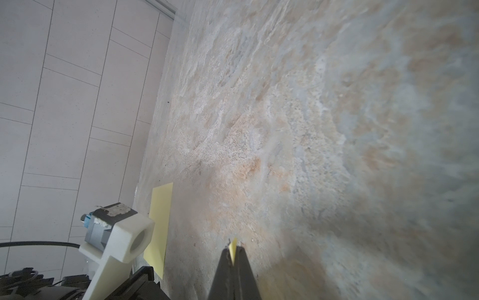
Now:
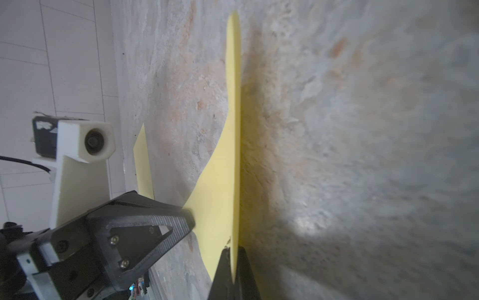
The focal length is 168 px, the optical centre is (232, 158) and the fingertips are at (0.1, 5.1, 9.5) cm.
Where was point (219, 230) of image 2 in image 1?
out of view
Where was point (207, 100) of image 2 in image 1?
[252, 254]
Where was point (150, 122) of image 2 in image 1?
[181, 192]
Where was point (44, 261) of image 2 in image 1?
out of view
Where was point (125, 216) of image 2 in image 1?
out of view
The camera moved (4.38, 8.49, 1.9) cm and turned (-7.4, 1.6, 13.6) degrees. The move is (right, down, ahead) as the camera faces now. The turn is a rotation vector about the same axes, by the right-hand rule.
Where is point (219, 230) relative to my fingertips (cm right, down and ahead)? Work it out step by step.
In image 1: out of view, so can't triangulate
Estimated depth ≈ 11.3 cm
Right of the camera ≈ -0.9 cm
Down from the camera ≈ 4.5 cm
From the fingertips = (right, down, depth) - fingertips = (-0.9, 4.5, 11.3) - (0.1, 5.1, 9.5) = (-1.0, -0.6, 1.8) cm
Between the fingers? no
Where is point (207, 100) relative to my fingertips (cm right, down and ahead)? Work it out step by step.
In image 1: (252, 254)
Lens distortion: small, but non-square pixels can throw off triangulation
Estimated depth ≈ 11.9 cm
Right of the camera ≈ -1.8 cm
Down from the camera ≈ -3.9 cm
From the fingertips = (right, down, depth) - fingertips = (-1.8, -3.9, 11.9) - (0.1, 5.1, 9.5) = (-1.9, -9.0, 2.4) cm
Between the fingers? no
